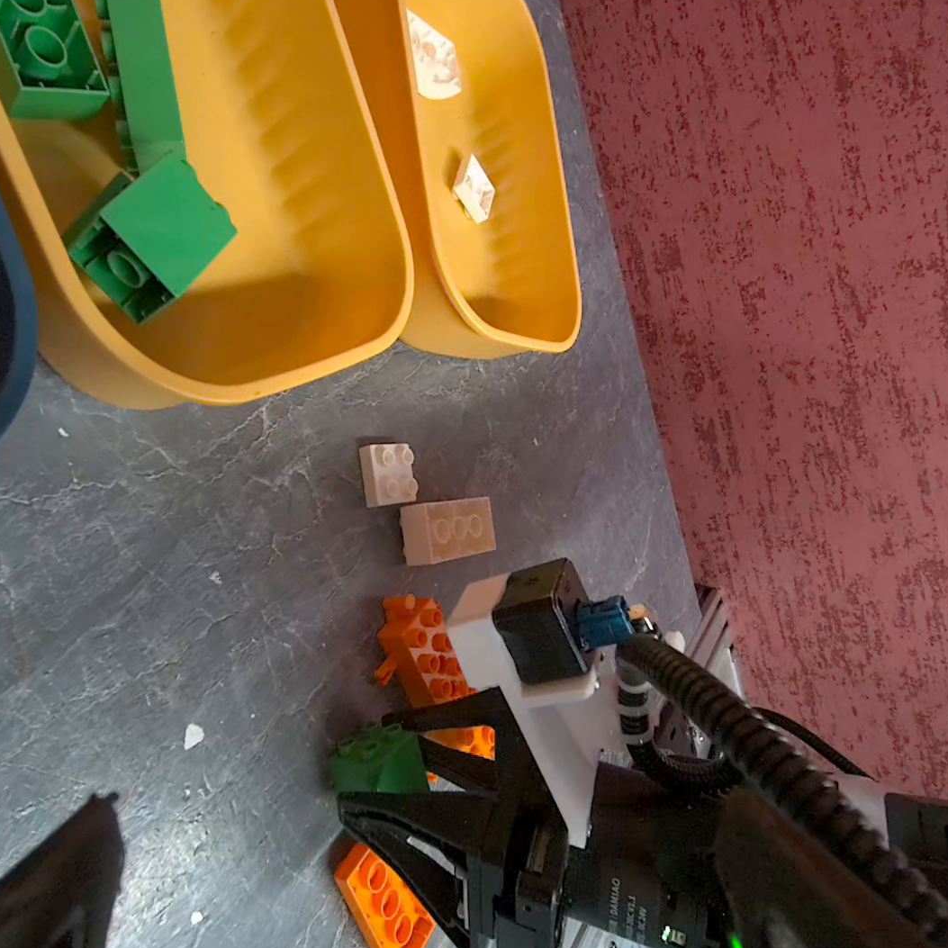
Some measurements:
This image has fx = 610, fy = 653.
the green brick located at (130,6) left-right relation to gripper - left
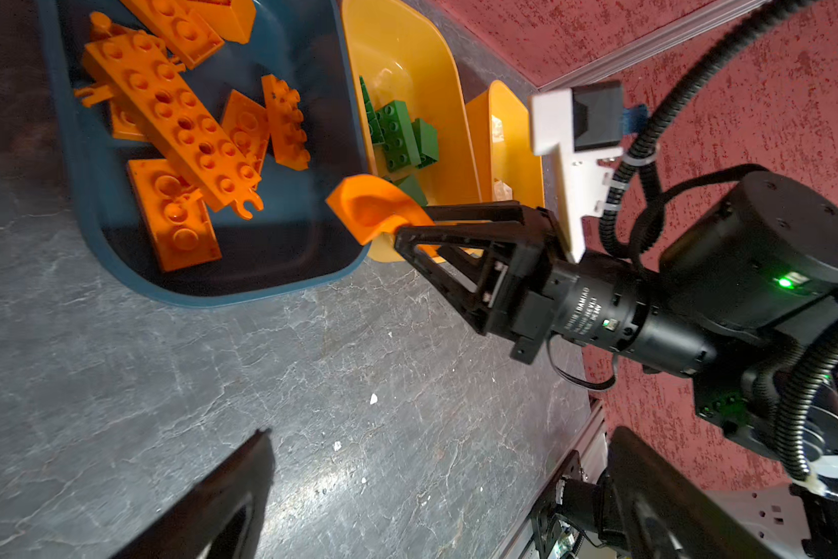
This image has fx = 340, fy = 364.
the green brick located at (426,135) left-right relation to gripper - left
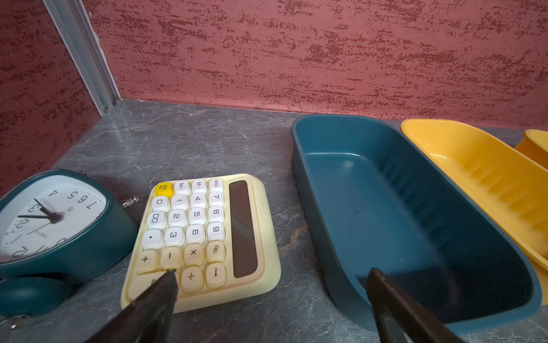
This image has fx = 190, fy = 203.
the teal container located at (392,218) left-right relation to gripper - right
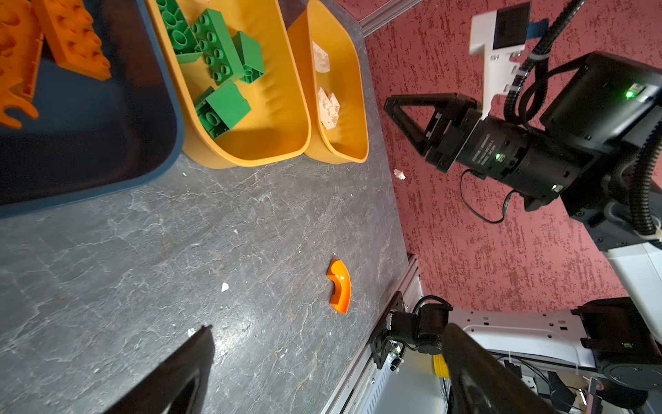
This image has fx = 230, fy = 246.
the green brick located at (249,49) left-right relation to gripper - left
